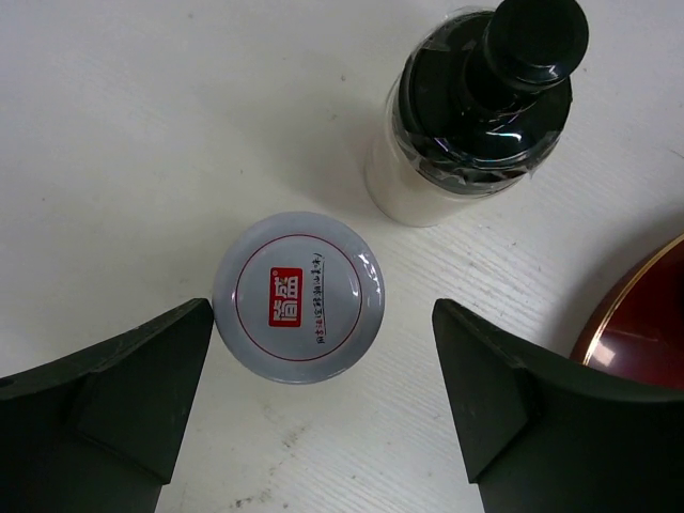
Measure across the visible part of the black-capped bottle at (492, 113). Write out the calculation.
True span ≈ 5.6 cm
Edge pixels: (397, 79), (559, 138)
Apparent span = √((559 - 397)² + (138 - 79)²) = 172 px
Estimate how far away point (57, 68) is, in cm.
24.3
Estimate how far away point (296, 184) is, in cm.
24.3
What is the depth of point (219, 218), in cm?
24.1
